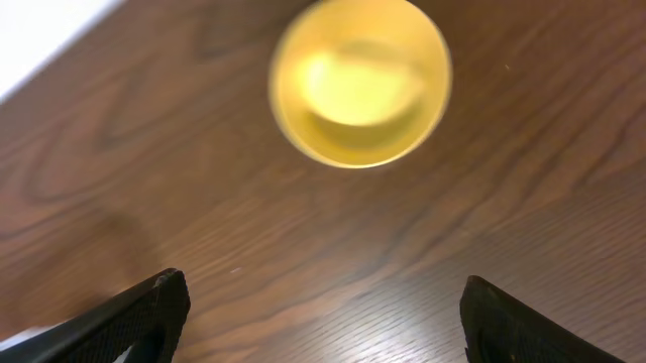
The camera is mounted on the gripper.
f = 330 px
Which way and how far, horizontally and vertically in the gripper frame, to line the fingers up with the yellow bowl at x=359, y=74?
3.1 cm to the right, 4.0 cm up

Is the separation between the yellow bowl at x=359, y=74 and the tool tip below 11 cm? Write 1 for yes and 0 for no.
0

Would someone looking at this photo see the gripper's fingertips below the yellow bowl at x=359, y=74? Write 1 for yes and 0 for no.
1

